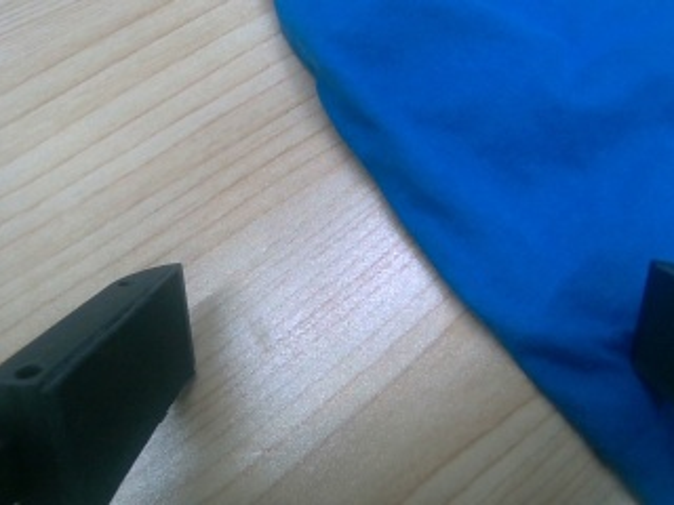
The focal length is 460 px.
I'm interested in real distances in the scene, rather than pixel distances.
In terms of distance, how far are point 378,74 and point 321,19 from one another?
0.023 meters

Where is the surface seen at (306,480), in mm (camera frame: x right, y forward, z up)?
(-6, 90, -45)

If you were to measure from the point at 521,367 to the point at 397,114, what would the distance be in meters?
0.060

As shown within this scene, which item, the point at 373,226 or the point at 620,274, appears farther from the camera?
the point at 373,226

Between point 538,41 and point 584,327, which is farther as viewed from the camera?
point 538,41

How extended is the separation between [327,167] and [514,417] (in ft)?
0.234

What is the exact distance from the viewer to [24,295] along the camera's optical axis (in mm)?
106

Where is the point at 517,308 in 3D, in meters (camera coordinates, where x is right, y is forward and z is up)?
(0.034, 0.085, -0.011)

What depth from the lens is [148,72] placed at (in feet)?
0.416

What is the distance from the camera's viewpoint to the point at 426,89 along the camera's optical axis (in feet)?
0.336

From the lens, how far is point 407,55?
10.5cm

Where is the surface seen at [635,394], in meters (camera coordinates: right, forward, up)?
(0.054, 0.080, -0.026)

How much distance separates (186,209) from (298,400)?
0.053 metres

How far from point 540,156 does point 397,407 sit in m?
0.062

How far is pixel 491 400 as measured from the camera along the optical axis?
0.305 ft

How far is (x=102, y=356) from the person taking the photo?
0.063 m

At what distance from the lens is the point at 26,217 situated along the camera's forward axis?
0.370ft

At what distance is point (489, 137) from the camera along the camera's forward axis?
0.098 meters

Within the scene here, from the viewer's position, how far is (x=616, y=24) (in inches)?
4.39

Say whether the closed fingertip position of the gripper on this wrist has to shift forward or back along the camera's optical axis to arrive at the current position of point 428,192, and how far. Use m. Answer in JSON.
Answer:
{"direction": "back", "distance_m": 0.017}

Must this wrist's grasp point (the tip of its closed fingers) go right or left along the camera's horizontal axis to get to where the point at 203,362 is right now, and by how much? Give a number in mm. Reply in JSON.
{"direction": "left", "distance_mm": 45}

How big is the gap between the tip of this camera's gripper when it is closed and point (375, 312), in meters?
0.015

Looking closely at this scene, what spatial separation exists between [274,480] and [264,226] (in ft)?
0.180

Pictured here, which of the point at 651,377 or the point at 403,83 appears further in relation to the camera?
the point at 403,83

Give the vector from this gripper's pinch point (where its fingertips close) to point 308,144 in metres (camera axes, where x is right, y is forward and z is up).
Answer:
(-0.024, 0.005, 0.034)
